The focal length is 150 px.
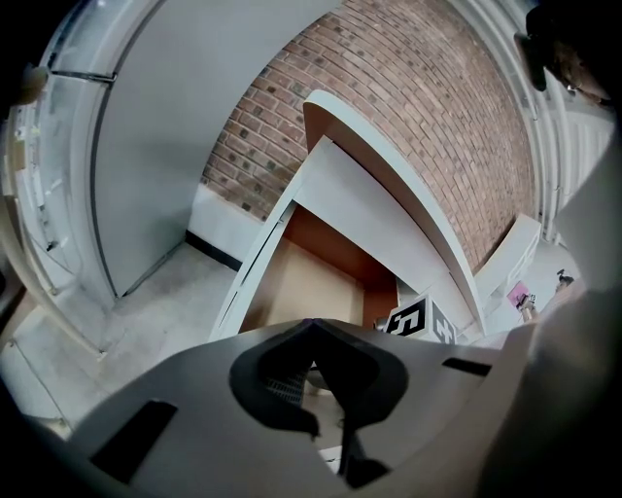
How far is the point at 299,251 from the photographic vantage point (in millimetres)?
322

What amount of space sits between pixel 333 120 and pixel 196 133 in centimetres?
56.3

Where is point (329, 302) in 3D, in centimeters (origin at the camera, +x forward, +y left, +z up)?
(31.0, -4.2, -11.7)

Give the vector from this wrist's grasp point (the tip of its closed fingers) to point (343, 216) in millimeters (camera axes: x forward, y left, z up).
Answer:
(68, -32, 94)

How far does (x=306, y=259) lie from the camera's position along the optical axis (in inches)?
12.76

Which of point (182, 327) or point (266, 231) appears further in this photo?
point (182, 327)

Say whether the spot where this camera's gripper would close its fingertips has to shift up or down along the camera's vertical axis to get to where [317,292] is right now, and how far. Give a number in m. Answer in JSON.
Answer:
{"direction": "down", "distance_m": 0.037}

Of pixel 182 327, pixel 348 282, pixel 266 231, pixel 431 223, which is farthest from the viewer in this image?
pixel 182 327

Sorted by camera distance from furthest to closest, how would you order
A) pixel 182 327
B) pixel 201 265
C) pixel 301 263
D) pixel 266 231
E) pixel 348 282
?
1. pixel 201 265
2. pixel 182 327
3. pixel 348 282
4. pixel 301 263
5. pixel 266 231

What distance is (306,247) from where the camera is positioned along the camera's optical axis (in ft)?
1.068

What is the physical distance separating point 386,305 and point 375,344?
0.931 ft

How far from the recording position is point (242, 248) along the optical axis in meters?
0.767

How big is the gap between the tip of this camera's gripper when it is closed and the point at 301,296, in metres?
0.176

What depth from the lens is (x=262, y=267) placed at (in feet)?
0.523

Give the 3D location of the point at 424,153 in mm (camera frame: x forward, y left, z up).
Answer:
(565, -582, 495)

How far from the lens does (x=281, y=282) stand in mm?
267

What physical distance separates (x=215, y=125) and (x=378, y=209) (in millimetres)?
656

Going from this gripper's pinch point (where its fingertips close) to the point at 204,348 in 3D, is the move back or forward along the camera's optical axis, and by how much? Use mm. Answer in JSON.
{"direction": "back", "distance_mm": 53}

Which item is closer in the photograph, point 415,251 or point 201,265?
point 415,251

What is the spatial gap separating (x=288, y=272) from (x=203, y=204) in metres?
0.678

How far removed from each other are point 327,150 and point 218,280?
0.811 meters

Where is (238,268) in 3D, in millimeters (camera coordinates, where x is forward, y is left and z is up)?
(821, 430, -116)

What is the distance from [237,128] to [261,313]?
0.740m

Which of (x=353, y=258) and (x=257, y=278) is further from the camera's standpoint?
(x=353, y=258)

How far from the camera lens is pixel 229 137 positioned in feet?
1.708

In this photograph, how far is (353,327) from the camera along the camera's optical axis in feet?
0.299

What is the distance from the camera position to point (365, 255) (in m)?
0.308
